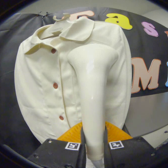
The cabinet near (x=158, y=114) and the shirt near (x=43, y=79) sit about 44 cm from each other.
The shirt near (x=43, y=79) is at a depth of 20 cm.
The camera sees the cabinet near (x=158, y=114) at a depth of 21 cm.
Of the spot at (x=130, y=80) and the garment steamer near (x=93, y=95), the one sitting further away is the spot at (x=130, y=80).
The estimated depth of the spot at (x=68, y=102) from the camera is 20 cm.
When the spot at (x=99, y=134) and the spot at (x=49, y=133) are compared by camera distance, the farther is the spot at (x=49, y=133).
